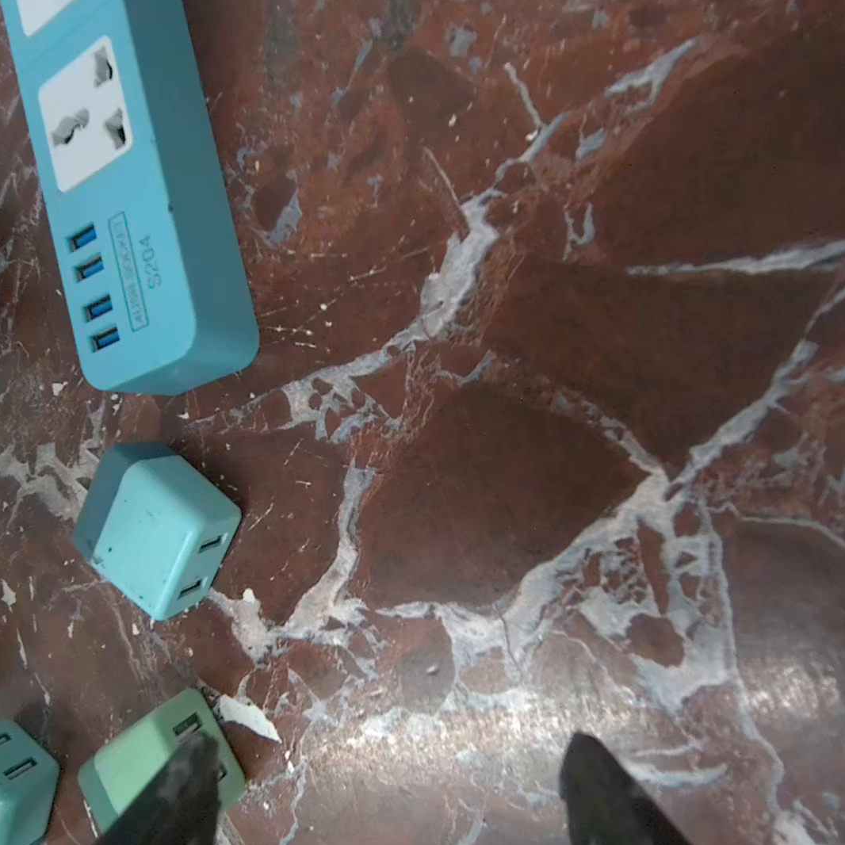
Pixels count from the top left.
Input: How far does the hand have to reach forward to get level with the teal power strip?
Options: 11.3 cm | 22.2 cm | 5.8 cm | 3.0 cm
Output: 11.3 cm
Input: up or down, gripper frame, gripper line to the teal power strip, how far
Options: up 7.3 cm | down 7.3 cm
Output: up 7.3 cm
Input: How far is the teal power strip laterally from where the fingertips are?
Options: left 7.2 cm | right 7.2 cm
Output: left 7.2 cm
